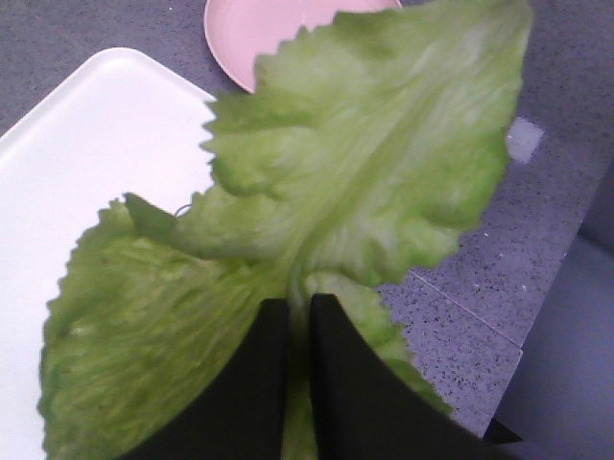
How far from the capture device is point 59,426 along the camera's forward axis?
0.370 ft

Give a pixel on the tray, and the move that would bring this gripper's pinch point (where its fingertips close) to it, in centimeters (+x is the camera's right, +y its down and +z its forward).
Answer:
(86, 145), offset (-18.0, -8.7, 29.2)

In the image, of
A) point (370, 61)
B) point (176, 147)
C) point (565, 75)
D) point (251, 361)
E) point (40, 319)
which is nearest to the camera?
point (251, 361)

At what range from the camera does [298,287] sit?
117mm

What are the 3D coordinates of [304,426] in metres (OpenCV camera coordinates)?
(0.002, 0.052, 0.115)

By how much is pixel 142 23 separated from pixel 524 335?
45.4cm

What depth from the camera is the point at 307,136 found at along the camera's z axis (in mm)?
113

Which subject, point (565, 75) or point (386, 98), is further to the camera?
point (565, 75)

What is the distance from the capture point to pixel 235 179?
114 millimetres

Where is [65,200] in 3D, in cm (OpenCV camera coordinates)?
(-18.9, -0.8, 39.3)

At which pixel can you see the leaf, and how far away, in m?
[365,163], 0.116 m

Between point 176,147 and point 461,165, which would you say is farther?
point 176,147

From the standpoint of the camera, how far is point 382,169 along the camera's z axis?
0.380ft

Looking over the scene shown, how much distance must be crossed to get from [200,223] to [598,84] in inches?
20.46

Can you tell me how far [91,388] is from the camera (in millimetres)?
112

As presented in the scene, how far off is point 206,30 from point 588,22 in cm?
41.8

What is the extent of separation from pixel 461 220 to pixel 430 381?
10.83 inches

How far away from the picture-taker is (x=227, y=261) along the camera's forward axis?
0.392 ft

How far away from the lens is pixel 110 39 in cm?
46.5
